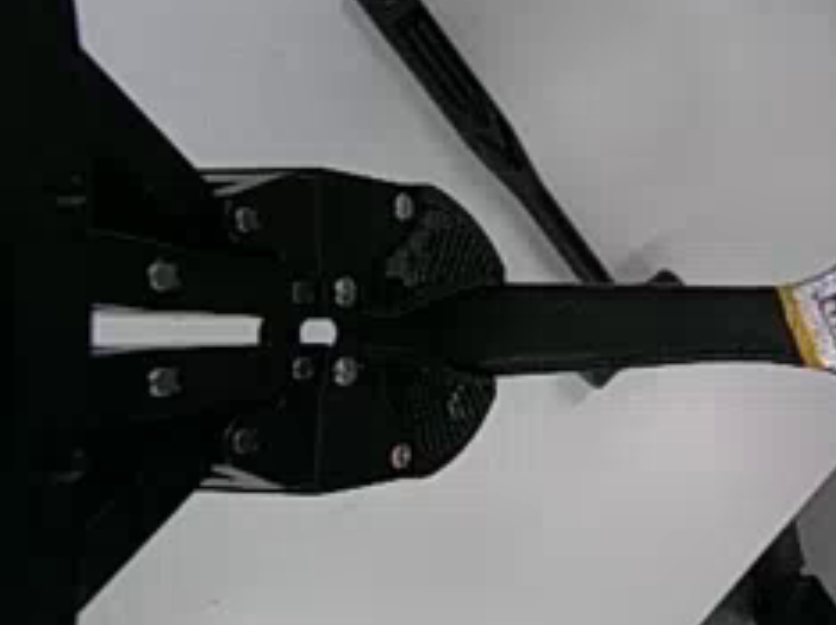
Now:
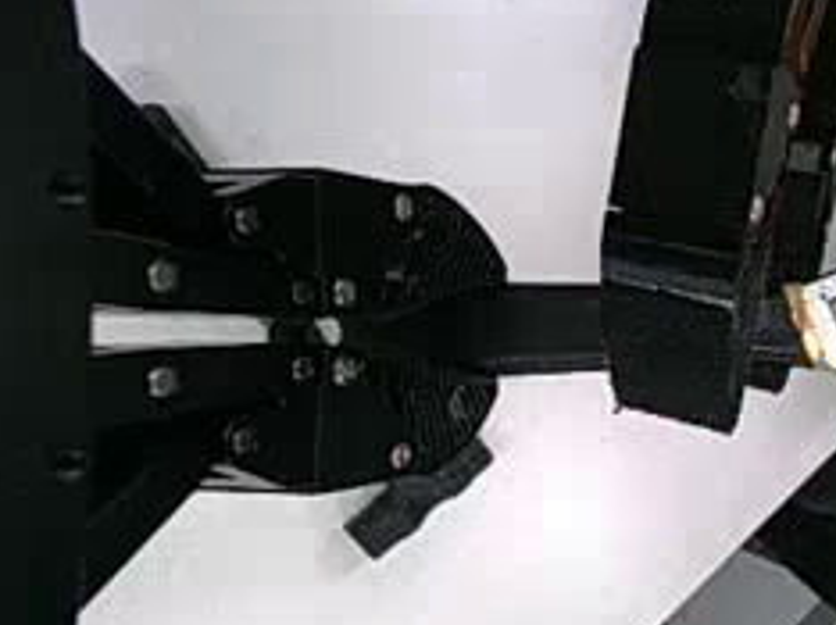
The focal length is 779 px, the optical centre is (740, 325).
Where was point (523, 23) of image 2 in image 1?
out of view
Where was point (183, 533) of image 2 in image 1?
hidden
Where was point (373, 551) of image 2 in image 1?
[601, 378]
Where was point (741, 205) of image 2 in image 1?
moved
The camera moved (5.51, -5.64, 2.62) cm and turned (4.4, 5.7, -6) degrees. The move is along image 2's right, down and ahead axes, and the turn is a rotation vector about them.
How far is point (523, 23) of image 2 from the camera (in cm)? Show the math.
In image 1: out of view, so can't triangulate
Depth ≈ 37.7 cm
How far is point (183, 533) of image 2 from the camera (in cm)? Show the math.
In image 1: hidden, so can't triangulate
Depth ≈ 31.3 cm
